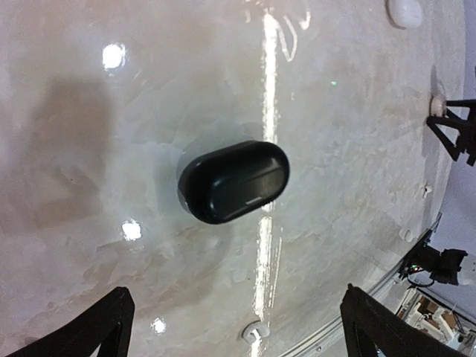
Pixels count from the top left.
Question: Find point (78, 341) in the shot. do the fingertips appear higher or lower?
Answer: higher

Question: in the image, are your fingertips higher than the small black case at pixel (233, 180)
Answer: no

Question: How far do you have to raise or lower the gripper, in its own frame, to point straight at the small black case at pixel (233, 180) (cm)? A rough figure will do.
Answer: up 3 cm

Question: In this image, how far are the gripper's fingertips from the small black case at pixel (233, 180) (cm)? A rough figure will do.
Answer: 6 cm

